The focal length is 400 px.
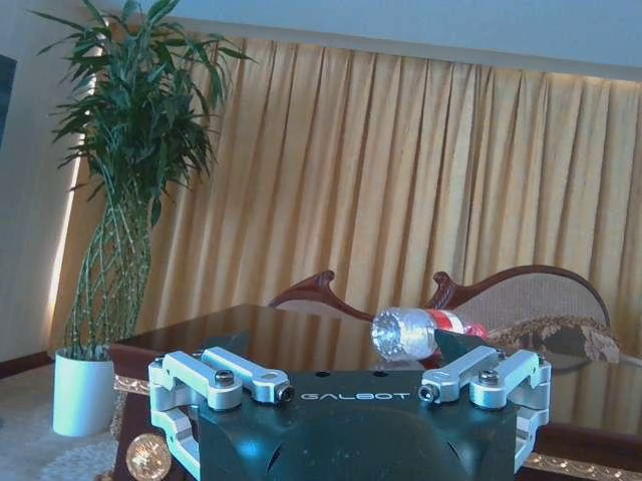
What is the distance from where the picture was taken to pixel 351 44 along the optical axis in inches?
98.45

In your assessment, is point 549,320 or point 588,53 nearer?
point 549,320

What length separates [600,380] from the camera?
519mm

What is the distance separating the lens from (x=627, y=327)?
2357mm

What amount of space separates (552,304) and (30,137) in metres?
2.869

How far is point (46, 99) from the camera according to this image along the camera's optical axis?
89.28 inches

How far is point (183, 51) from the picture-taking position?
2.333 m

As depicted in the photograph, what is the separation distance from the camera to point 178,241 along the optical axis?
2.526 m

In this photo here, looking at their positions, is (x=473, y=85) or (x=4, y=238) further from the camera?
(x=473, y=85)

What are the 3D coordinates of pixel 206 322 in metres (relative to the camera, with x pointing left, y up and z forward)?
(0.161, -0.106, 0.543)

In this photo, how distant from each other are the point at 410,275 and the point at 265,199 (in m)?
1.031

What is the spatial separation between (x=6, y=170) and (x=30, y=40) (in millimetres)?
718

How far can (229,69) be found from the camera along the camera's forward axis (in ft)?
8.521

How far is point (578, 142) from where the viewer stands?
8.062 feet

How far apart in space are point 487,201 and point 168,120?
188.6 cm

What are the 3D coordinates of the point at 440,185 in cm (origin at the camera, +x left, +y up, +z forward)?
(-73.3, 36.9, 244.9)

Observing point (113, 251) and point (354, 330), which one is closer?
point (354, 330)

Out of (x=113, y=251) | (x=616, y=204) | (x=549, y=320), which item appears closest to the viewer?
(x=549, y=320)

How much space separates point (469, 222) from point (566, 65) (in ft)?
3.670

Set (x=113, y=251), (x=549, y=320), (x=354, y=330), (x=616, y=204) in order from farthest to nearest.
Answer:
(x=616, y=204) > (x=113, y=251) > (x=549, y=320) > (x=354, y=330)

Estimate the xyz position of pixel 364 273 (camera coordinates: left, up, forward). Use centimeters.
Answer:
(-25.9, -17.3, 245.5)

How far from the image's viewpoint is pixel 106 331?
6.456 feet

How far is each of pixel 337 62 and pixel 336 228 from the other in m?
1.090
